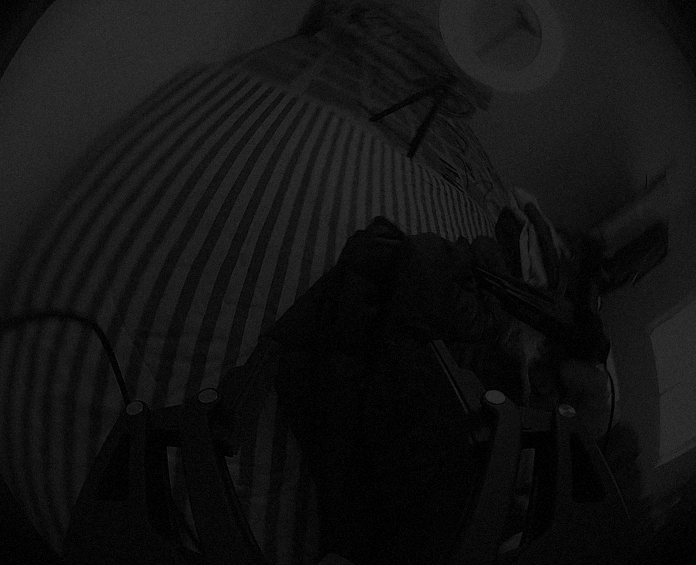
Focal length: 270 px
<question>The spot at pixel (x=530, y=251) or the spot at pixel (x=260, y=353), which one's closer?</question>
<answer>the spot at pixel (x=260, y=353)</answer>
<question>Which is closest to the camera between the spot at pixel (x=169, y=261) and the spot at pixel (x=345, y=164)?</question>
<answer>the spot at pixel (x=169, y=261)</answer>
